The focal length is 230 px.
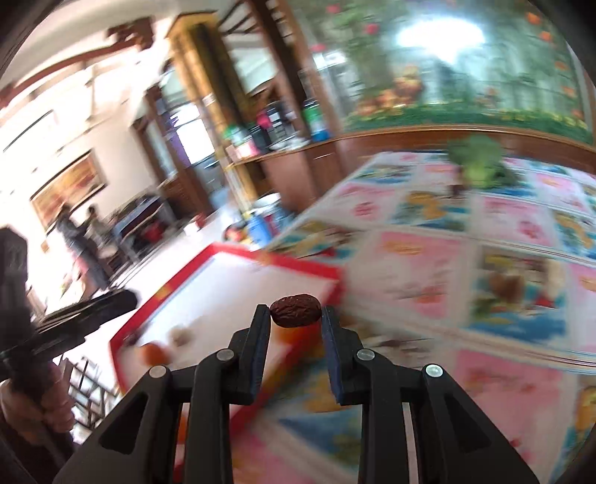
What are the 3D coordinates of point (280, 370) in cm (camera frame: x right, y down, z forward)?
(-1.1, 8.7, 15.4)

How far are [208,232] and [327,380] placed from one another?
293.2 cm

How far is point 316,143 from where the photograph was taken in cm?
131.1

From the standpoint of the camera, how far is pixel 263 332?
0.309 ft

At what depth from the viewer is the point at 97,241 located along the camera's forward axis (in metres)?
2.412

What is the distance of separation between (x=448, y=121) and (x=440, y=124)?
5.9cm

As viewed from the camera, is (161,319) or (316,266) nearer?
(316,266)

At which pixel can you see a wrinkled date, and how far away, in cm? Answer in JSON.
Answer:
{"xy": [295, 315], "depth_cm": 11.6}

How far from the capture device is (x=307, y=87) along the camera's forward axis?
4.198 feet

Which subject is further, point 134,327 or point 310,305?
point 134,327

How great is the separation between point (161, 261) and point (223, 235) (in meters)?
1.038

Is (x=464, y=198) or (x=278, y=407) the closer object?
(x=278, y=407)

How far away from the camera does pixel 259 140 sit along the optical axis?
4.961 ft

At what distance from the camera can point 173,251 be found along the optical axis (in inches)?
109.23

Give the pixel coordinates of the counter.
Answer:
(503, 391)

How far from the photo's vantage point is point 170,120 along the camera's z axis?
2.669m

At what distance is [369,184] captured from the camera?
1.467 feet

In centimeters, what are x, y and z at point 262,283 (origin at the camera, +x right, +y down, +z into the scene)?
(-4.1, 4.0, 28.3)

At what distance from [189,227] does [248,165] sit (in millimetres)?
1584
